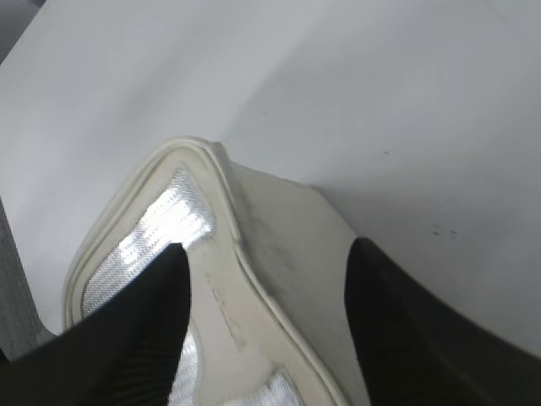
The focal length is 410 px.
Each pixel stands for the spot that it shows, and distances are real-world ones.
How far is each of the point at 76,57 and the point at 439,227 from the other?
0.47 metres

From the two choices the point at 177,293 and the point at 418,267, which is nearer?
the point at 177,293

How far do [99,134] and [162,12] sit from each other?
149 mm

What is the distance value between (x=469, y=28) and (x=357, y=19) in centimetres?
8.0

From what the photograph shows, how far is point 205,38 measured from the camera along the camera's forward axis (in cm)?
39.5

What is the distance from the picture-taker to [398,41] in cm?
29.0

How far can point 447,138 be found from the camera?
10.36 inches

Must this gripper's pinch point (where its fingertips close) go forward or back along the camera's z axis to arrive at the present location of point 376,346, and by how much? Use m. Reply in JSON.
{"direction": "back", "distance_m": 0.026}

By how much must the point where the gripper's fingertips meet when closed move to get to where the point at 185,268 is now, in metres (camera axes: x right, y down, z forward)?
(-0.023, -0.003, -0.006)

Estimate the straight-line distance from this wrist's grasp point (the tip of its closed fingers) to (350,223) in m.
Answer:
0.18

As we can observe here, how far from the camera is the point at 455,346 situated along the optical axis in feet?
0.23

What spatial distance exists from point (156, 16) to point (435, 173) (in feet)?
1.10

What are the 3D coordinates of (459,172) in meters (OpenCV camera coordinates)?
(0.115, -0.009, 0.256)

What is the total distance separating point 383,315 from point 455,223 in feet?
0.61

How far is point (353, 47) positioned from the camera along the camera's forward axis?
1.012ft

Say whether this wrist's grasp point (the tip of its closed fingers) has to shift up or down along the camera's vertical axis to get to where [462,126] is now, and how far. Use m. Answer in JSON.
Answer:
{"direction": "up", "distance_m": 0.063}

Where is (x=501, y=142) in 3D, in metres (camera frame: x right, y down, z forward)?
(0.135, -0.027, 0.246)

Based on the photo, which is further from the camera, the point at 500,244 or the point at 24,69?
the point at 24,69

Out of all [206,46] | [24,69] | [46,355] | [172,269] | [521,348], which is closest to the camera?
[46,355]

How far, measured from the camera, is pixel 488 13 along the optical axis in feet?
0.85

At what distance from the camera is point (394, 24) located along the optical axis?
294mm

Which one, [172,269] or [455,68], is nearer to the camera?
[172,269]

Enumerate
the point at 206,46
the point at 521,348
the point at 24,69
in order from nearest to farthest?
the point at 521,348 → the point at 206,46 → the point at 24,69

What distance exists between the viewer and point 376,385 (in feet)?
0.32

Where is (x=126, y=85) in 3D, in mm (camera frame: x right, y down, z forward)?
(-158, -110, 451)

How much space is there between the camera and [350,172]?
295 mm

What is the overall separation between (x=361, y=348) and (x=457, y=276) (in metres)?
0.17
